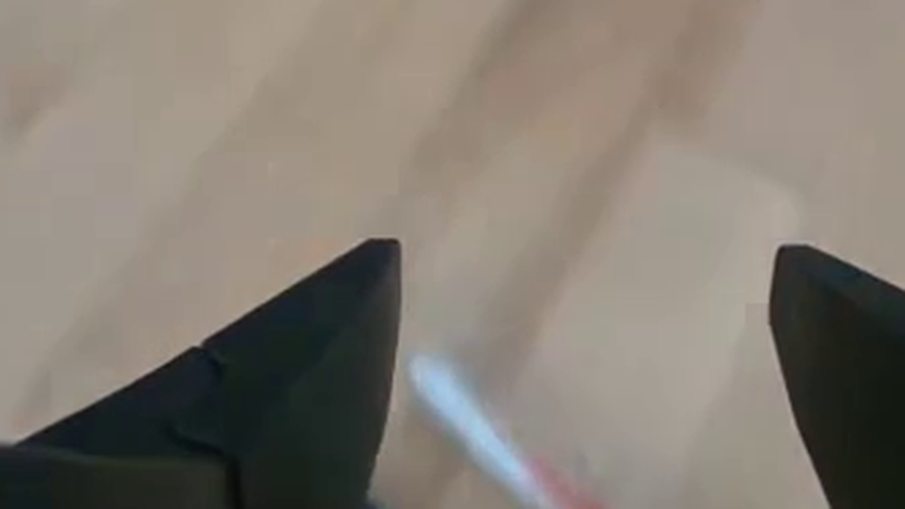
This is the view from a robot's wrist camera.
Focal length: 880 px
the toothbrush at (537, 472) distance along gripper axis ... 55 millimetres.
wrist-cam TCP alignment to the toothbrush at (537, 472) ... 7 millimetres left, then 81 millimetres down.
